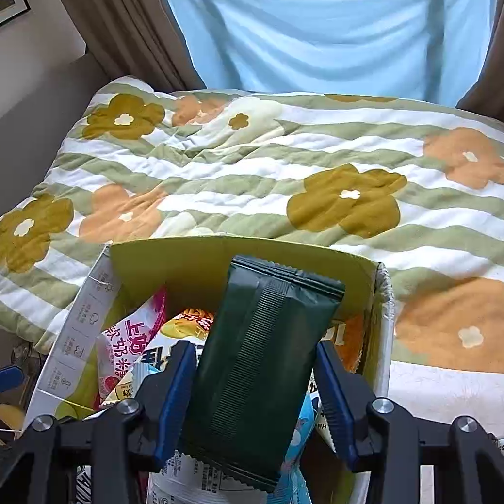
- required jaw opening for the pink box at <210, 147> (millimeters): no pink box in view
- box position in the image: <174, 258>
- striped floral quilt pixel: <300, 176>
- the dark green snack packet at <257, 370> real width (millimeters): 45
